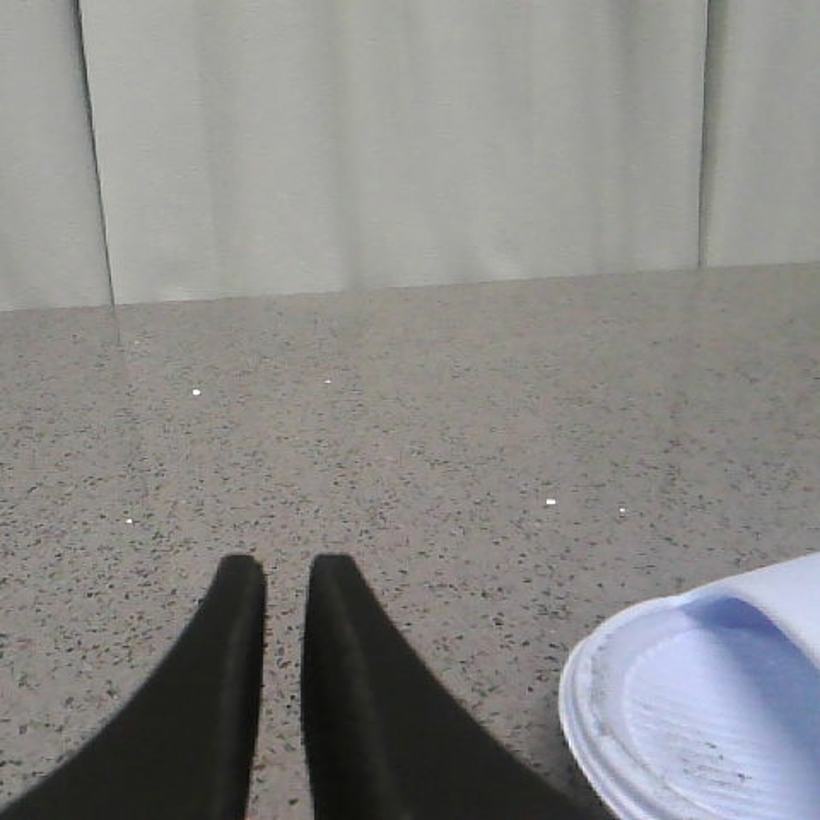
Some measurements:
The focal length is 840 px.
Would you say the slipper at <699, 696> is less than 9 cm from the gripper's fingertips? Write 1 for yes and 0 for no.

0

